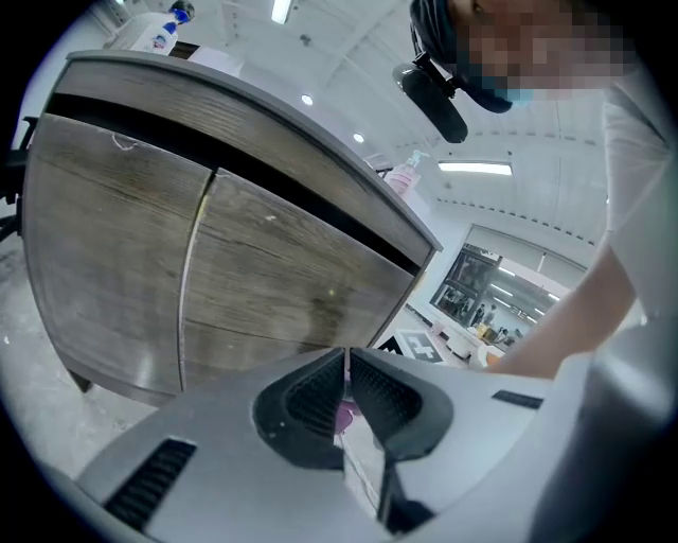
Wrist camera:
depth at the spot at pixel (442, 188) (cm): 318
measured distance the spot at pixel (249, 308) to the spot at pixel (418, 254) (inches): 12
